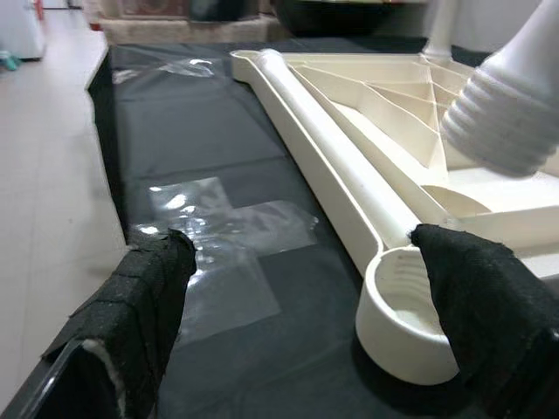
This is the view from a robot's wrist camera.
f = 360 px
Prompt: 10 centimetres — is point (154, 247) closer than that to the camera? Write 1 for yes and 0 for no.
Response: 1

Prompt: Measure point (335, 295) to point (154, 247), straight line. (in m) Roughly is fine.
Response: 0.14 metres

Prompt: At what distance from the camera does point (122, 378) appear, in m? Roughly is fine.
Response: 0.06 metres

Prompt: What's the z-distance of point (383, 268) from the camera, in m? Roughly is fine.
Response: 0.17 metres

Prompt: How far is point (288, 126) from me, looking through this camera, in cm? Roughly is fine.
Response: 34 centimetres

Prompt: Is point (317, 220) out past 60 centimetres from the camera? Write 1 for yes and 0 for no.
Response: 0

